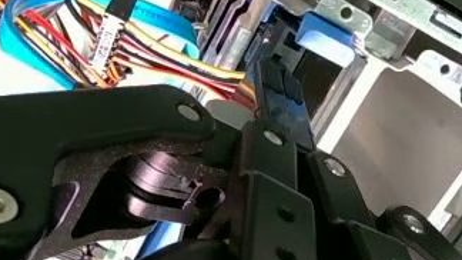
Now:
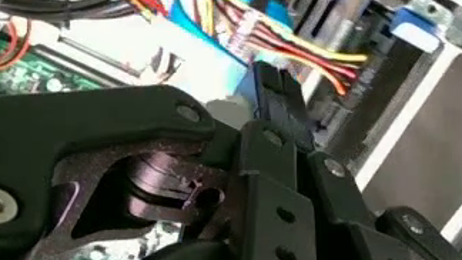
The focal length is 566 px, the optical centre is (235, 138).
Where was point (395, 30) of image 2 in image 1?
[302, 40]
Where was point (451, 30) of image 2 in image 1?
[373, 39]
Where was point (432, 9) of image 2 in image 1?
[346, 12]
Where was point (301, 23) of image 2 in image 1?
[210, 38]
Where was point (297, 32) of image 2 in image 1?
[204, 48]
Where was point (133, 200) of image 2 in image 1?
on the gripper
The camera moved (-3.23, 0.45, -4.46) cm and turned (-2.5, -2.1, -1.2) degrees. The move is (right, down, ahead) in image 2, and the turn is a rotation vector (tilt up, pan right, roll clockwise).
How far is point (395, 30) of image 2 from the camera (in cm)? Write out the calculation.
In image 1: (302, 40)
Lens distortion: small
With the camera's turn undone = (302, 40) rotated by (2.5, 2.1, 1.2) degrees = (326, 15)
Disparity in x = 326 - 395 = -69 px
Pixels from centre = 326 - 235 = 91 px
Depth = (focal length × move right - pixels from centre × move ahead) / disparity = (566 × (-3.23) - 91 × (-4.46)) / (-69) = (-1828.18 - (-405.86)) / (-69) = -1422.32 / (-69) = 20.6 cm
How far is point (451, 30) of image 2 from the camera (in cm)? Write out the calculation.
In image 1: (373, 39)
Lens distortion: small
With the camera's turn undone = (373, 39) rotated by (2.5, 2.1, 1.2) degrees = (399, 15)
Disparity in x = 399 - 451 = -52 px
Pixels from centre = 399 - 235 = 164 px
Depth = (focal length × move right - pixels from centre × move ahead) / disparity = (566 × (-3.23) - 164 × (-4.46)) / (-52) = (-1828.18 - (-731.44)) / (-52) = -1096.74 / (-52) = 21.1 cm
